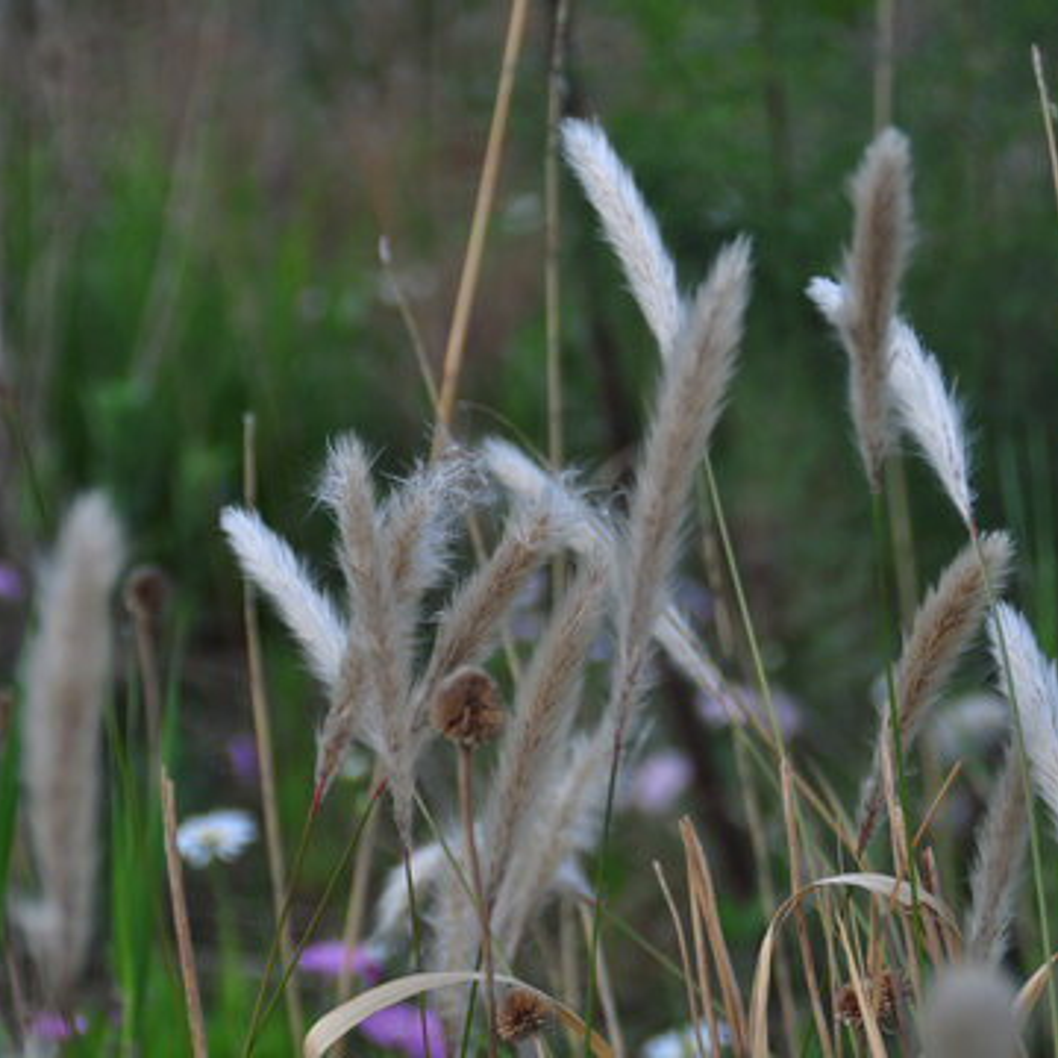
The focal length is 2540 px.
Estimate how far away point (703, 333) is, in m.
0.526
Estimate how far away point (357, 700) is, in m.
0.580
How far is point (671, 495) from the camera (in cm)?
54.2
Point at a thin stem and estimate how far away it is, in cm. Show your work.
Pixel: (265, 730)
Edge pixels: (242, 418), (295, 1035)
Span in pixels = sqrt((295 - 242)^2 + (1035 - 418)^2) = 619 px
Real span: about 18.0 cm
Distance = focal length * real span / span in pixels = 2540 * 18.0 / 619 = 73.9 cm
